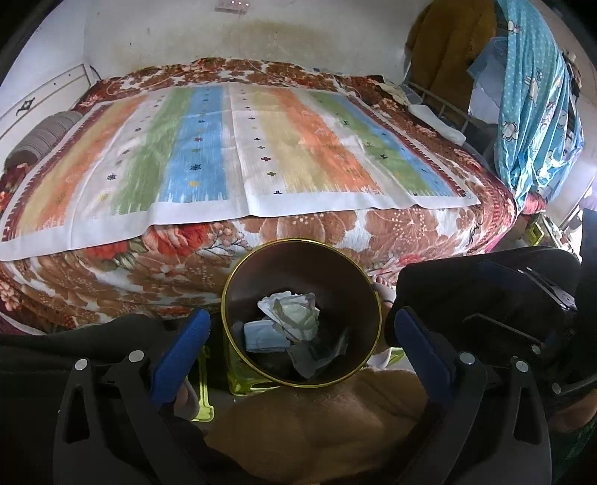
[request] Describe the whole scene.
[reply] A round dark container with a gold-coloured rim stands in front of a bed, with crumpled white and pale blue items inside it. The bed has a brown and red floral cover with a colourful striped cloth spread on top. Clothes and fabric hang on the right, and dark gripper parts with blue pads show at the bottom.
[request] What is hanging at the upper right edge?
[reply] A light blue patterned cloth
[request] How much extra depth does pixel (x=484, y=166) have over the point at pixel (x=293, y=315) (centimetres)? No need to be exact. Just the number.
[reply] 30
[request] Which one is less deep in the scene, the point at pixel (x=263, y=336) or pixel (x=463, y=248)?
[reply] point at pixel (x=263, y=336)
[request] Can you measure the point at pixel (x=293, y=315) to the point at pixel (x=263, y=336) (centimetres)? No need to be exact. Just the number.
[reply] 8
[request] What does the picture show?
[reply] A gripper's view of a bedroom, with a gold-rimmed bin holding some discarded items in front of a bed covered in patterned fabric.
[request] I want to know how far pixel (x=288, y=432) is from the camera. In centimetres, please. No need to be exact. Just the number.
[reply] 25
